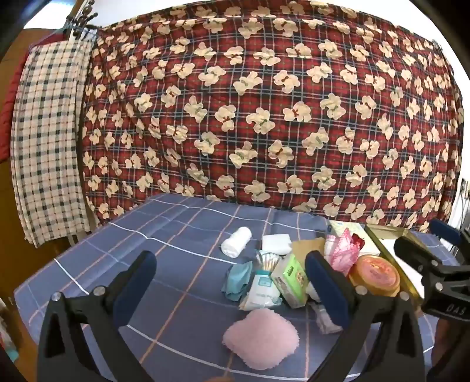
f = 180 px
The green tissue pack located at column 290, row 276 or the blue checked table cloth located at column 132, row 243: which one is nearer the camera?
The green tissue pack.
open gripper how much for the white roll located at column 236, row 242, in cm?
Around 3.6cm.
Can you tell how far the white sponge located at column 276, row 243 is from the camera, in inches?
Around 12.3in.
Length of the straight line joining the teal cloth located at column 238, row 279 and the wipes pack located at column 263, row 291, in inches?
Around 1.8in.
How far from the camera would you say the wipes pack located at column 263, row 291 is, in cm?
Around 20.6cm.
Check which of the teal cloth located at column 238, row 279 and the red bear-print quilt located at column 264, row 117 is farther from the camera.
The red bear-print quilt.
